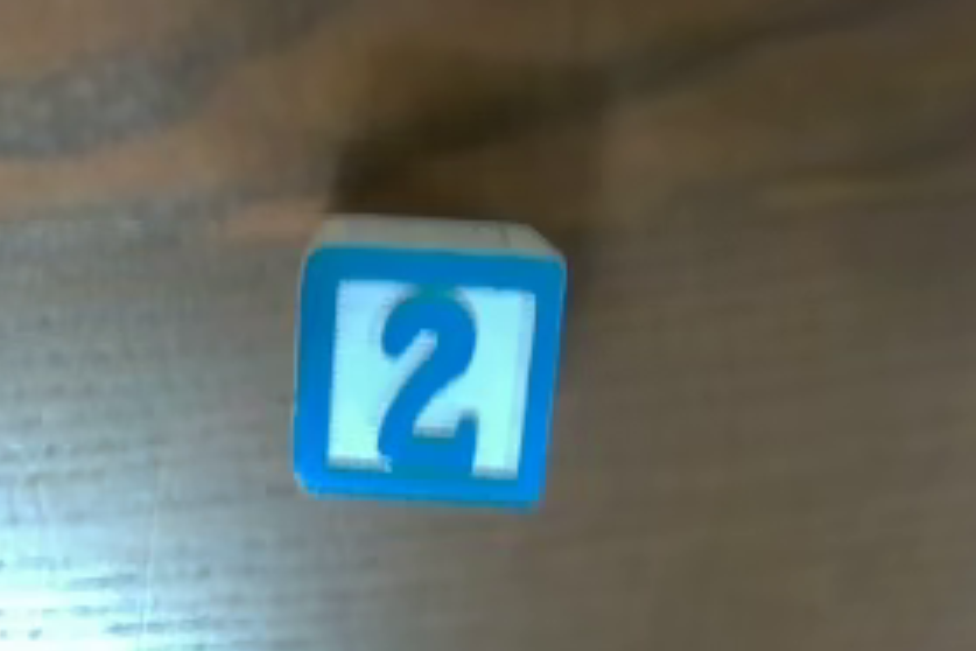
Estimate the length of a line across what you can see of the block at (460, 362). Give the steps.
Physical span: about 2.9 cm
Edge pixels: (300, 352), (555, 368)
Span in pixels = sqrt((555 - 300)^2 + (368 - 352)^2) = 256 px
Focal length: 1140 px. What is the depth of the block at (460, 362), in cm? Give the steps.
Depth = focal length * physical span / span in pixels = 1140 * 2.9 / 256 = 12.9 cm
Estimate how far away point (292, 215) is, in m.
0.155
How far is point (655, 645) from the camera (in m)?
0.170
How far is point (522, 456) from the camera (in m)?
0.131
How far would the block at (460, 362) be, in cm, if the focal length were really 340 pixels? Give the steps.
Depth = focal length * physical span / span in pixels = 340 * 2.9 / 256 = 3.9 cm
